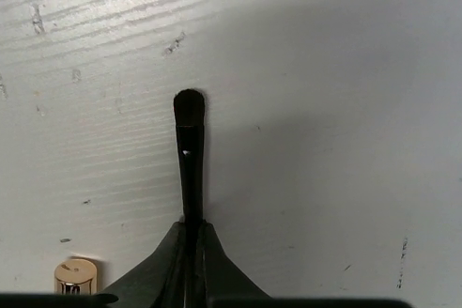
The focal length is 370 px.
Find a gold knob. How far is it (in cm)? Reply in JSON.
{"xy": [76, 272], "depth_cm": 15.1}
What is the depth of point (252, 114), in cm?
13.0
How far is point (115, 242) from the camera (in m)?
0.155
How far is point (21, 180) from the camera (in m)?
0.145
